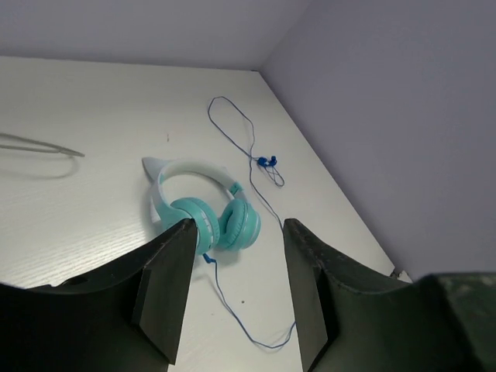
How big is the gap between the gripper tips and the headphones near column 236, row 223 (cm)? Tell me briefly.

32.8 cm away.

